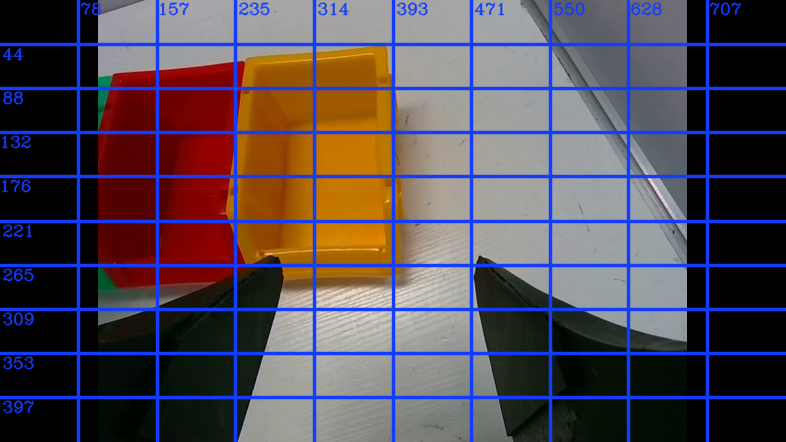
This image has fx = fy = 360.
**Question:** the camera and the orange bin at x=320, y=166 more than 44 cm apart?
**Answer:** No.

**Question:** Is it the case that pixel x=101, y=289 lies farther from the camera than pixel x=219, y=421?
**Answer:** Yes.

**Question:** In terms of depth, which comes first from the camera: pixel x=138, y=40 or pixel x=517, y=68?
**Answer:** Pixel x=517, y=68.

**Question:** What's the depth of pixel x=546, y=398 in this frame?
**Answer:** Roughly 8.1 cm.

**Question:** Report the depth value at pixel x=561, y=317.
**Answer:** Roughly 8.6 cm.

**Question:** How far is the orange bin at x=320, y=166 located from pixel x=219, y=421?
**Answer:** Roughly 27.5 cm.

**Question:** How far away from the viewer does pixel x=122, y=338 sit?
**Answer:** Roughly 6.7 cm.

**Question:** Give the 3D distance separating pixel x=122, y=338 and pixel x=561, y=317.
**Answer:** Roughly 9.3 cm.

